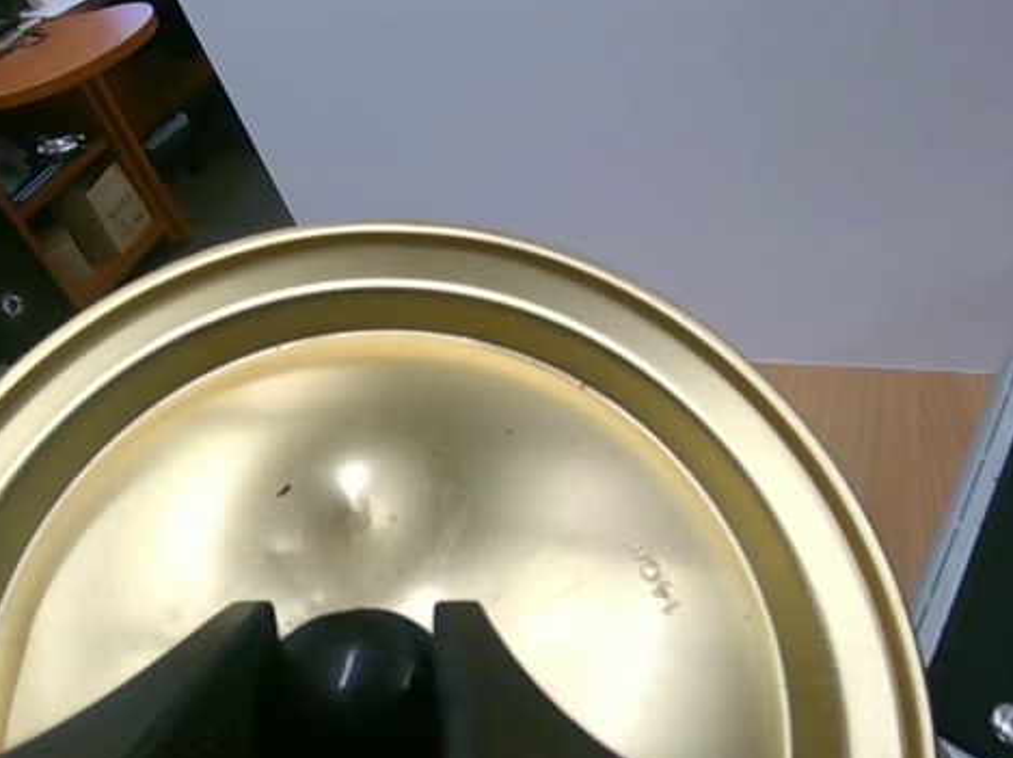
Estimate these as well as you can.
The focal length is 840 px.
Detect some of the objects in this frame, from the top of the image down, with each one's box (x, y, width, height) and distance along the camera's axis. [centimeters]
cardboard box: [54, 164, 99, 99]; 229.6 cm
cardboard box: [35, 225, 58, 58]; 223.9 cm

